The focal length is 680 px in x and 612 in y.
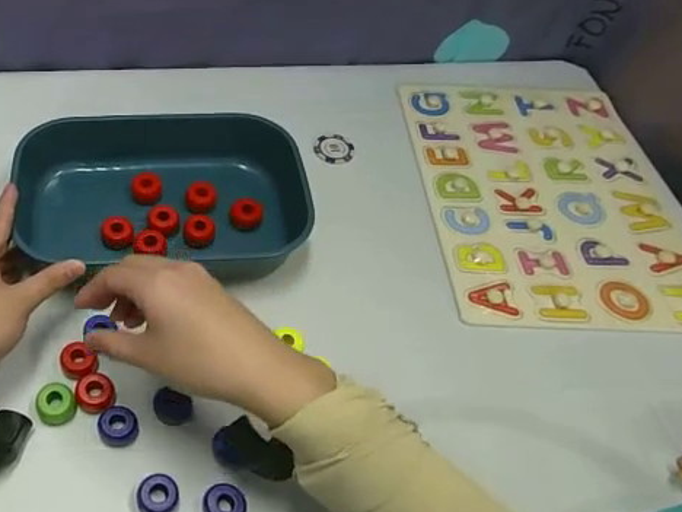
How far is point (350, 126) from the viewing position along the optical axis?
700 mm

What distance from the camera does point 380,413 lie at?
1.313ft

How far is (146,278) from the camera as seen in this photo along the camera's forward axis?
1.325 ft

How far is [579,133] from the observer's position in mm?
753

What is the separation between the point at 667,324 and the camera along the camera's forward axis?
25.46 inches

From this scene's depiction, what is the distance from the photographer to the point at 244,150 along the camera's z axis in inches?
24.54

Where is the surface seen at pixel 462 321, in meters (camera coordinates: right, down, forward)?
(0.093, 0.055, 0.606)

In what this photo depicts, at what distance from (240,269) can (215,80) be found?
1.026ft

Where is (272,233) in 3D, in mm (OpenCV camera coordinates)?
(-60, -21, 615)

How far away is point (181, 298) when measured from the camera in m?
0.394

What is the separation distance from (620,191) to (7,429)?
1.919ft

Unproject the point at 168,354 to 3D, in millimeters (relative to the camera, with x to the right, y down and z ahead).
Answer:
(-97, 62, 389)

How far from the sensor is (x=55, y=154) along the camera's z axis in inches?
23.68

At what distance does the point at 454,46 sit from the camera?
2.534ft
